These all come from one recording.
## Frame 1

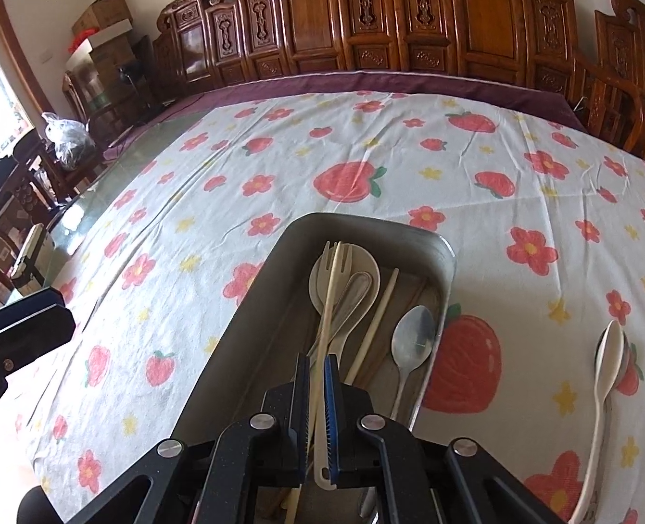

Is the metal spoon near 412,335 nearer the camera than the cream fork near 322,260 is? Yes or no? yes
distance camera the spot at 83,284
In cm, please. 32.9 cm
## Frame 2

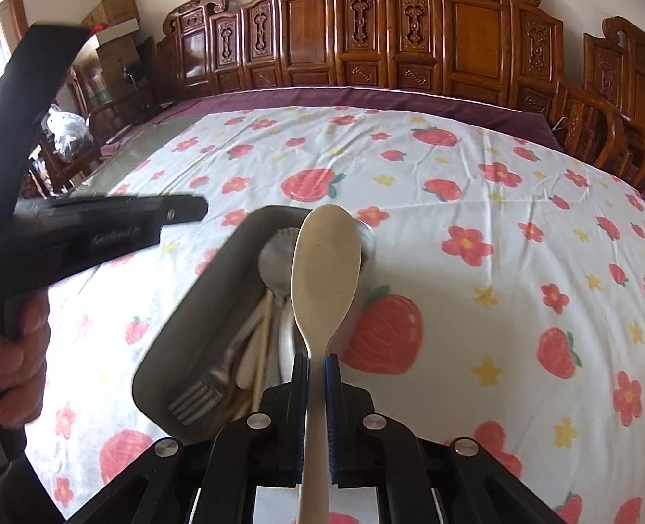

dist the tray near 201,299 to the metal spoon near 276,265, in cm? 7.2 cm
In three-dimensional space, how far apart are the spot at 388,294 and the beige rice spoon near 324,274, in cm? 13.6 cm
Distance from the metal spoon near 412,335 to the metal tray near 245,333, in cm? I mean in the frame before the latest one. 11.0 cm
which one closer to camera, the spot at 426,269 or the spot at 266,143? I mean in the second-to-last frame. the spot at 426,269
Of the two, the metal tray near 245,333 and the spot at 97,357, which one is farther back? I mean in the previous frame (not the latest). the spot at 97,357
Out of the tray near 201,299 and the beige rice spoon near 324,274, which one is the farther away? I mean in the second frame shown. the tray
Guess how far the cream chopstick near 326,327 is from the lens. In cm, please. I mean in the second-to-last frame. 19.9 cm
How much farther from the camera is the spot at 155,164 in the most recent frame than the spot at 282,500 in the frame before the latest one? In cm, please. 39.8 cm
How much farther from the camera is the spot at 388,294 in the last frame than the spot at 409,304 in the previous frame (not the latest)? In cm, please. 3.8 cm
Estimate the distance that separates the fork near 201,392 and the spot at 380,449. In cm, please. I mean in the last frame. 19.2 cm
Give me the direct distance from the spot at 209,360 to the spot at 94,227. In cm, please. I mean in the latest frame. 17.8 cm
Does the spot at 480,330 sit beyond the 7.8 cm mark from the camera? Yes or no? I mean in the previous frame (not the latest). yes
